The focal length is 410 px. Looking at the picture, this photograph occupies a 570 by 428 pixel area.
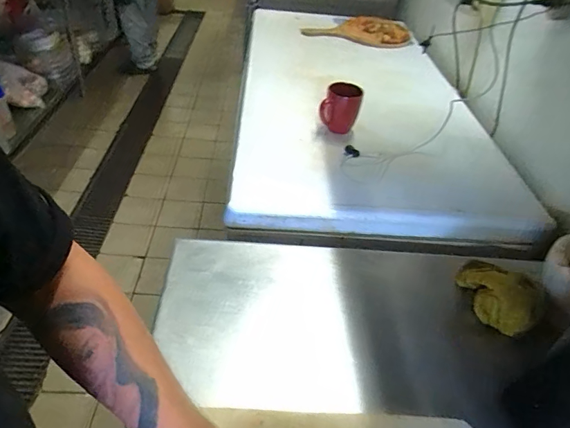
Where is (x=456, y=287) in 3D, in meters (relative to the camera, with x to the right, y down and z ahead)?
(0.279, 0.118, 0.659)

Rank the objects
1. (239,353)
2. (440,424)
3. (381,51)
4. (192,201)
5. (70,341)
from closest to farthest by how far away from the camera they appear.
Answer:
1. (70,341)
2. (440,424)
3. (239,353)
4. (381,51)
5. (192,201)

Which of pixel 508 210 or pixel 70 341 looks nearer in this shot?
pixel 70 341

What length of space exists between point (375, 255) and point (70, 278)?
48.4cm

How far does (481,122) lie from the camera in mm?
1055

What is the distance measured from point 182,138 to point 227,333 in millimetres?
2227

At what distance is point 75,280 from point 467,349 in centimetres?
53.7

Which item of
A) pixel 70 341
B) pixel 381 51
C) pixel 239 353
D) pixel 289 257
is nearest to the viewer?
pixel 70 341

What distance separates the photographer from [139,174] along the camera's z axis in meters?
2.274

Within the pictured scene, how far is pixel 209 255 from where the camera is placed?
0.662 metres

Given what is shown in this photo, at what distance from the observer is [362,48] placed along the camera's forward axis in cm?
144.9

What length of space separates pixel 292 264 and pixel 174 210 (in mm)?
1494

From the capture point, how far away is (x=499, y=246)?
31.38 inches

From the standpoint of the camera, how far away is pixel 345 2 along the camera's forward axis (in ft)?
6.887

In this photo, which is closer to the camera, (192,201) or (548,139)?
(548,139)

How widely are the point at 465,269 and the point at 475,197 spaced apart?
29.6 cm

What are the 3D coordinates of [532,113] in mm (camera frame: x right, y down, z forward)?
(637, -257, 1043)

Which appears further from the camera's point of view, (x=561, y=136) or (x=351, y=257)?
(x=561, y=136)

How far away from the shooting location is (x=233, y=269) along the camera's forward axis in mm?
640

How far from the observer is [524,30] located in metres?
0.870

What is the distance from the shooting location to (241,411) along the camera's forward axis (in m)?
0.466

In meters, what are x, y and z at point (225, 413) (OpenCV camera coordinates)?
(-0.068, 0.226, 0.459)

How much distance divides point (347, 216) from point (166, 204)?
1.544m
